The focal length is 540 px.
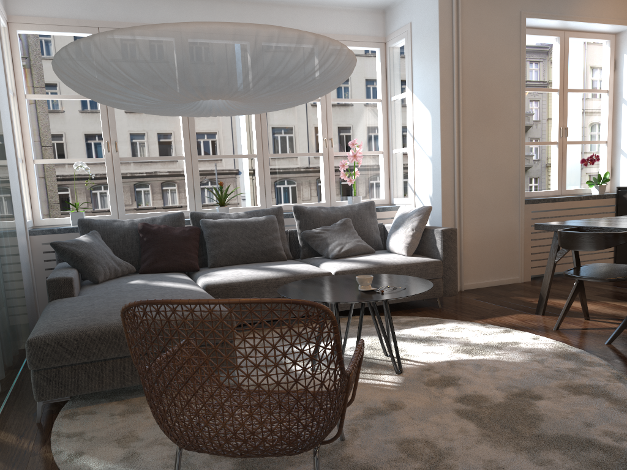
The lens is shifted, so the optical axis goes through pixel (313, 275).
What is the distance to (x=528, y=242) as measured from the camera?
536cm

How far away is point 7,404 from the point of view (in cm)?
277

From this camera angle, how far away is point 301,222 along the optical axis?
4.82 metres

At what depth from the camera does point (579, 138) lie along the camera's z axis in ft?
67.6

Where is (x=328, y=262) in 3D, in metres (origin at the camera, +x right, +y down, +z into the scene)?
(0.12, -0.11, 4.35)

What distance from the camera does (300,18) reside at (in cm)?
523

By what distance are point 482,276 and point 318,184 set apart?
1967 inches

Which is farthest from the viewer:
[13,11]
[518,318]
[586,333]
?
[13,11]

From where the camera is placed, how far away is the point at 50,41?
178 feet

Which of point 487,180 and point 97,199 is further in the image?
point 97,199

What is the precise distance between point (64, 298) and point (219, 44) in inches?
76.1

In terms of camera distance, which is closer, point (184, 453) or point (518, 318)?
point (184, 453)

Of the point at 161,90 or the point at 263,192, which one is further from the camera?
the point at 263,192

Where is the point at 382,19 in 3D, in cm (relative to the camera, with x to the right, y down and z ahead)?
(70, -262, 553)

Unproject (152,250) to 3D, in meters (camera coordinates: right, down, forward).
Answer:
(-1.24, -0.19, 4.19)

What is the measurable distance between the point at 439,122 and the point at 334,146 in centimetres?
5028

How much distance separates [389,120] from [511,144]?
4.13 feet

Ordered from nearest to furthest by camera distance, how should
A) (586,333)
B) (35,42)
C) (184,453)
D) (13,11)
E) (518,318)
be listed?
(184,453), (586,333), (518,318), (13,11), (35,42)

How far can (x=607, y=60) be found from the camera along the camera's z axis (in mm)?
15078

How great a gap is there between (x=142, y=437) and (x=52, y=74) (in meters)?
62.3

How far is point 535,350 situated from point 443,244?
4.58 feet

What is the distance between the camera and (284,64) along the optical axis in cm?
226

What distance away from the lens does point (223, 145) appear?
5675cm
